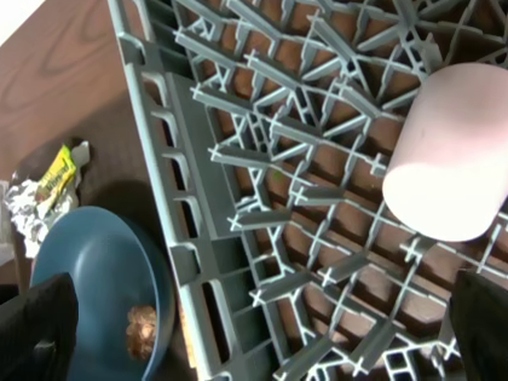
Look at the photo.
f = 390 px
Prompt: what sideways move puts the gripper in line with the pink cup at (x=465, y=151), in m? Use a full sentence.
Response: The left-right offset of the pink cup at (x=465, y=151) with respect to the end effector is 0.098 m right.

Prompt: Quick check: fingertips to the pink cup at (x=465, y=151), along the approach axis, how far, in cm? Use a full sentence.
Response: The approach-axis offset between the TCP and the pink cup at (x=465, y=151) is 11.0 cm.

